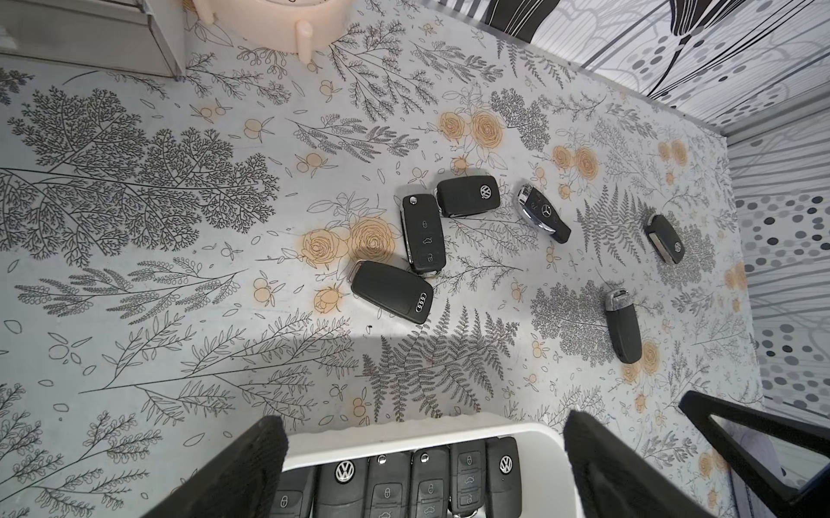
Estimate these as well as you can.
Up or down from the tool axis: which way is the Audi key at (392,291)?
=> Down.
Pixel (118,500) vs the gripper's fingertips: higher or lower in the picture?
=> Lower.
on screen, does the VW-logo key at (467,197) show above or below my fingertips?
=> Above.
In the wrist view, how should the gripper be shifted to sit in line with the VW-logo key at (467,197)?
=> Right 4.4 centimetres, then up 1.5 centimetres.
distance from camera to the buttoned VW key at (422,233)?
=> 24.9 centimetres.
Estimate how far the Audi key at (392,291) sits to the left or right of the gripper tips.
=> Left 2.1 centimetres.
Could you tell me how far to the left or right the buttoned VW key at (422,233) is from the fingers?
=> Right 0.3 centimetres.
